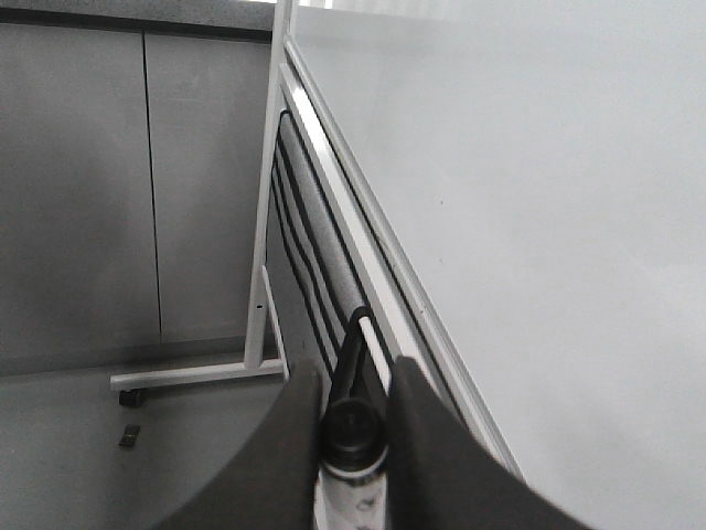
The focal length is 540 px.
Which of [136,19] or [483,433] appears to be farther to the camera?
[136,19]

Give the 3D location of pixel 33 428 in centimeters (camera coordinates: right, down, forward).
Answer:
(-62.1, 33.6, 104.6)

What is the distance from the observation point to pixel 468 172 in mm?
299

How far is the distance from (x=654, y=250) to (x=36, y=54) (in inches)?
31.63

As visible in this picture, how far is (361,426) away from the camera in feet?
0.313

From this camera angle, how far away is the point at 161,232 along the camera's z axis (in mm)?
945

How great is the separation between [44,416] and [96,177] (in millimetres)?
529

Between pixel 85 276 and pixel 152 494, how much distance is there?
41.2cm

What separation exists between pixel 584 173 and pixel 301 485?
0.187 metres

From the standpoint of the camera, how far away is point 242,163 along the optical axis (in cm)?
89.0

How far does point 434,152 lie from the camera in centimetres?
33.6

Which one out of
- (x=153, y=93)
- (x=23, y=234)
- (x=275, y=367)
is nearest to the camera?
(x=153, y=93)

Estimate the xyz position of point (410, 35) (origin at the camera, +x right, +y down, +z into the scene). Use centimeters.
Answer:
(3.6, -14.5, 36.3)

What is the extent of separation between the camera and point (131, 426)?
1.083m

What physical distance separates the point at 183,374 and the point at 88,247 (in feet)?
1.117

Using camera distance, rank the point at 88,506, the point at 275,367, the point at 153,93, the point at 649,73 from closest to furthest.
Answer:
1. the point at 649,73
2. the point at 153,93
3. the point at 88,506
4. the point at 275,367

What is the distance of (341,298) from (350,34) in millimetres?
238

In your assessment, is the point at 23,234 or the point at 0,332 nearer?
the point at 23,234

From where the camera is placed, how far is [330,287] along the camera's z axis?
0.541 metres

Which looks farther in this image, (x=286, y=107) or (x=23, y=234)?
(x=23, y=234)

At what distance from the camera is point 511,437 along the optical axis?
0.885 ft

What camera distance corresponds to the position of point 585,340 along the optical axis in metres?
0.220

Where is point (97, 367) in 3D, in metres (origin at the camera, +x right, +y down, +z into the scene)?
(-0.535, 0.234, 1.122)
